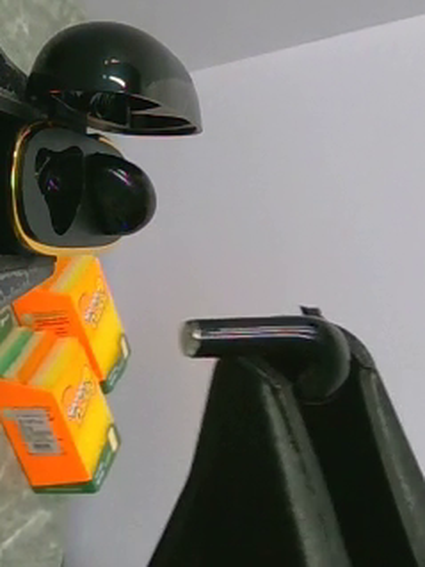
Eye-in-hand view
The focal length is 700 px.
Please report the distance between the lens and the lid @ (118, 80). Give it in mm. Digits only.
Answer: 106
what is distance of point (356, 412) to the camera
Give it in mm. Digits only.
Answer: 127
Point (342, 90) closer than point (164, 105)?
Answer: No
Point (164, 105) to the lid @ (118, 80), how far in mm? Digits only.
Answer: 13
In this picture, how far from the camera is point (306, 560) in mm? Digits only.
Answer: 115
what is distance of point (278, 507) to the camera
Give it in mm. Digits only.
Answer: 117
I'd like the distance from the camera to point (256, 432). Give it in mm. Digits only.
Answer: 119
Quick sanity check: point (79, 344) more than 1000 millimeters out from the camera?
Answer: No
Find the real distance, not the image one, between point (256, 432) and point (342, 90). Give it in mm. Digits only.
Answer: 803
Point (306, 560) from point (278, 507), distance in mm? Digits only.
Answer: 9
